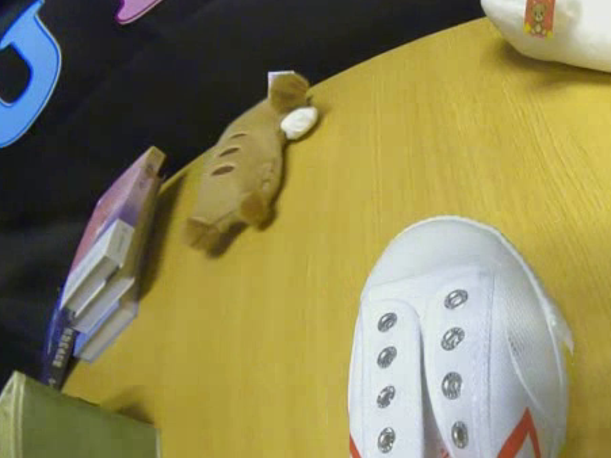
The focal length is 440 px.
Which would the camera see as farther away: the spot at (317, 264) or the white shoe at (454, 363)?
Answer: spot at (317, 264)
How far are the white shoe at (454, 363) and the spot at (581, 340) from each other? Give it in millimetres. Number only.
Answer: 120
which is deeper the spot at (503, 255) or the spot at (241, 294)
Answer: spot at (241, 294)
